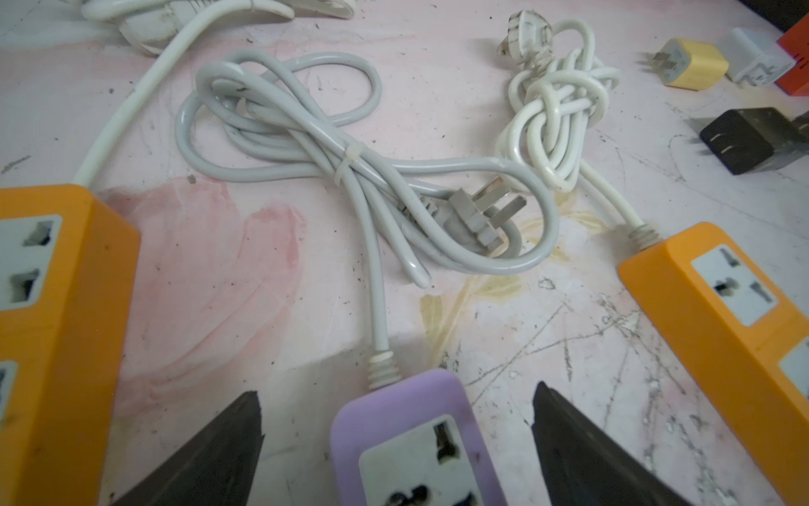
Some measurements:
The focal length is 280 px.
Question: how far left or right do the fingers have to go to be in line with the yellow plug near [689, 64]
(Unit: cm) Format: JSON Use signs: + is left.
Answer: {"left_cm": -27.0}

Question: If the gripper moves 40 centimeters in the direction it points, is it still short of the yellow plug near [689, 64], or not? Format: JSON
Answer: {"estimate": false}

